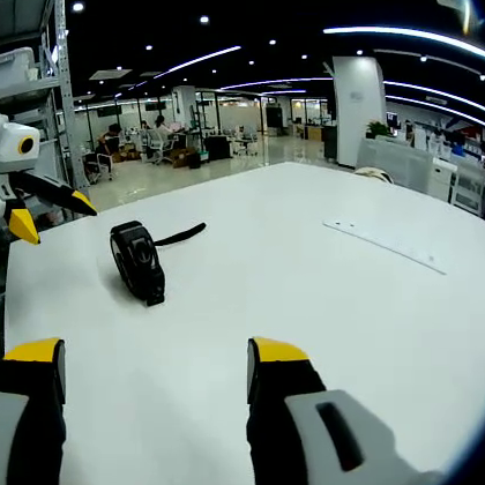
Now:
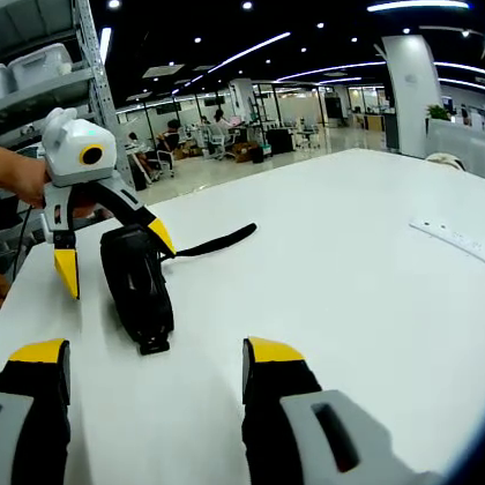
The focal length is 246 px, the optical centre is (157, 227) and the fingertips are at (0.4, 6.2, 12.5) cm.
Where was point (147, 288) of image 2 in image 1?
[150, 261]
